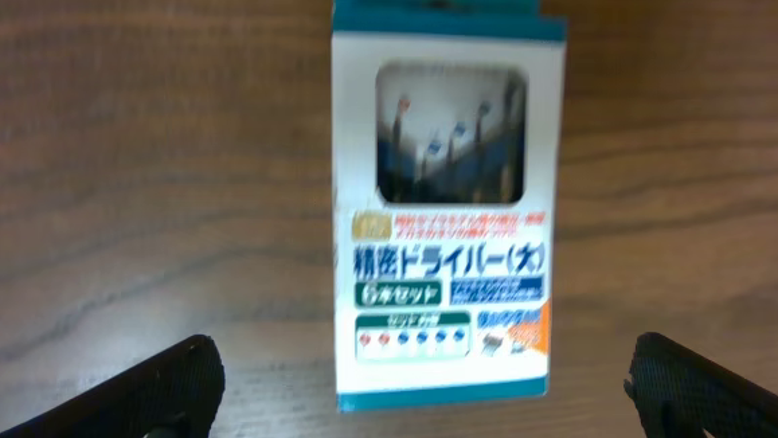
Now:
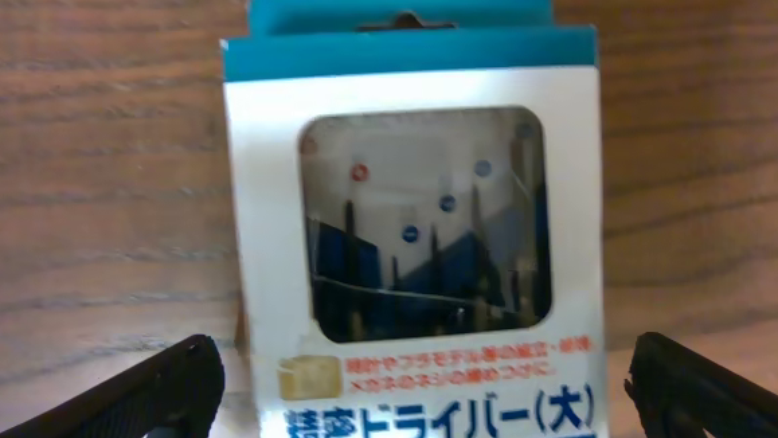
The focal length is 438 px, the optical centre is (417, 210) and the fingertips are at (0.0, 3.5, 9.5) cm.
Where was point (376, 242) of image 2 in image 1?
[414, 150]
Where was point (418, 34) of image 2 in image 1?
[448, 13]
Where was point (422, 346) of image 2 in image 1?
[442, 210]
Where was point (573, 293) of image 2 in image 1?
[536, 187]
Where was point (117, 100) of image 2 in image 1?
[234, 39]
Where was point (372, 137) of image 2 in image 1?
[415, 81]
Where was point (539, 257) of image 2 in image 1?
[517, 165]
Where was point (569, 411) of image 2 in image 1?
[528, 259]
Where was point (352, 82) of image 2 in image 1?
[410, 42]
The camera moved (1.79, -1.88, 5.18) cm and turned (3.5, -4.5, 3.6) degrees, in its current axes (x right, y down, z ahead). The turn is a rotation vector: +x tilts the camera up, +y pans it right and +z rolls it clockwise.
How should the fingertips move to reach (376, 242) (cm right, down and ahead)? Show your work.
Same point in image 1: (414, 150)
Lens distortion: small
With the camera's turn undone = (414, 150) rotated by (-3.5, 4.5, -3.6) degrees = (445, 176)
Disparity in x = 445 - 376 = 69 px
Pixels from centre = 445 - 417 = 28 px
Depth = (focal length · move right - pixels from centre · move ahead) / disparity = (438 · 1.79 - 28 · 5.18) / 69 = (784.02 - 145.04) / 69 = 638.98 / 69 = 9.3 cm
Right of the camera = (x - centre x) · depth / focal length = (376 - 417) · 9.3 / 438 = -0.9 cm
Down from the camera = (y - centre y) · depth / focal length = (242 - 210) · 9.3 / 438 = 0.7 cm
From the fingertips = (right, down, depth) - fingertips = (-0.9, 0.7, 9.3) - (0.0, 3.5, 9.5) = (-0.9, -2.8, -0.2) cm
Between the fingers? no
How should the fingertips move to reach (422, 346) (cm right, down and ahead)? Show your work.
Same point in image 1: (442, 210)
Lens distortion: small
With the camera's turn undone = (442, 210) rotated by (-3.5, 4.5, -3.6) degrees = (478, 234)
Disparity in y = 234 - 346 = -112 px
Pixels from centre = 234 - 210 = 24 px
Depth = (focal length · move down - pixels from centre · move ahead) / disparity = (438 · (-1.88) - 24 · 5.18) / (-112) = (-823.44 - 124.32) / (-112) = -947.76 / (-112) = 8.5 cm
Right of the camera = (x - centre x) · depth / focal length = (422 - 417) · 8.5 / 438 = 0.1 cm
Down from the camera = (y - centre y) · depth / focal length = (346 - 210) · 8.5 / 438 = 2.6 cm
From the fingertips = (right, down, depth) - fingertips = (0.1, 2.6, 8.5) - (0.0, 3.5, 9.5) = (0.1, -0.9, -1.0) cm
Between the fingers? maybe
